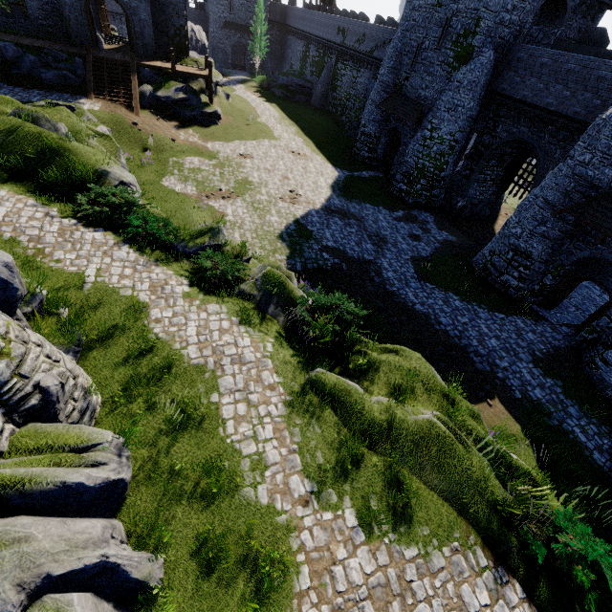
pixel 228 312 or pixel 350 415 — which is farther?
pixel 228 312

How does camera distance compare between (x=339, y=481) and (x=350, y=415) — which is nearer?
(x=339, y=481)

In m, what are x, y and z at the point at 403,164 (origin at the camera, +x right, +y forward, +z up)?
(8.31, 26.19, 12.07)

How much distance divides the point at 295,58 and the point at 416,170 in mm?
46131

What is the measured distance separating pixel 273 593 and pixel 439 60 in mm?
30459

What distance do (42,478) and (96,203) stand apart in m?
11.0

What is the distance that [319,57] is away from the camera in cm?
4628

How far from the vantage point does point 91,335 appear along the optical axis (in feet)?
27.0

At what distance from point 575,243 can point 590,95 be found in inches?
337

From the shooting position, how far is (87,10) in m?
23.9

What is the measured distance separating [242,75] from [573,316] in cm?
5992

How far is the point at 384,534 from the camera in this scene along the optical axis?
20.9 ft

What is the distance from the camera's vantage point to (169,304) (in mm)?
9562

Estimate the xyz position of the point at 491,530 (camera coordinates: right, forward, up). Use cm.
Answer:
(411, 676, -495)

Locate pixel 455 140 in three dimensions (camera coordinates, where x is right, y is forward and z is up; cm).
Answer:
(1120, 2291, 1242)

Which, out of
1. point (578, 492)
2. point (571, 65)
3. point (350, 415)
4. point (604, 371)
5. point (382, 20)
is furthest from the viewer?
point (382, 20)

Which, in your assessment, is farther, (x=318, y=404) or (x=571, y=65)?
(x=571, y=65)

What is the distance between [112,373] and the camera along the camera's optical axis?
299 inches

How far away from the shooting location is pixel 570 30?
2108 centimetres

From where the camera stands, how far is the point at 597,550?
6.25m

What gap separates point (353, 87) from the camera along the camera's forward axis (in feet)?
127

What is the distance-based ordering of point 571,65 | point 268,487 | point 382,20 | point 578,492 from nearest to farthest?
point 268,487
point 578,492
point 571,65
point 382,20

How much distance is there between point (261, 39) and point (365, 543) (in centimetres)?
6437
